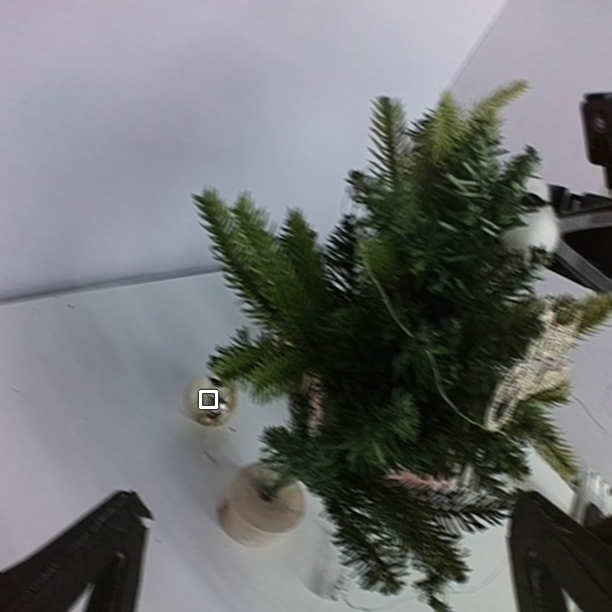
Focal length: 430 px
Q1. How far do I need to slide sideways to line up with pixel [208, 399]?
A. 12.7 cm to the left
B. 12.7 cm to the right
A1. A

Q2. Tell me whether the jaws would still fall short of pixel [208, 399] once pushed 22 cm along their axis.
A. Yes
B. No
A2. A

